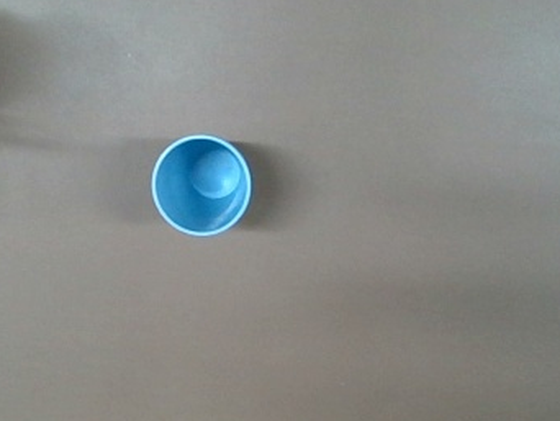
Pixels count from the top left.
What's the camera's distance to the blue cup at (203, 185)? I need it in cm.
60.6cm.
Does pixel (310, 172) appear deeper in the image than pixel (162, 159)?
Yes.
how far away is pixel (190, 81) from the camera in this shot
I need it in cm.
59.2cm.
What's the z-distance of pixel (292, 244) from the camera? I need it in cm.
61.7cm.
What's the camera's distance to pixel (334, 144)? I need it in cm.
60.2cm.
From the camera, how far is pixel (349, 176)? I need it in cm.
60.6cm.
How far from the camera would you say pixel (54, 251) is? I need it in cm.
61.8cm.
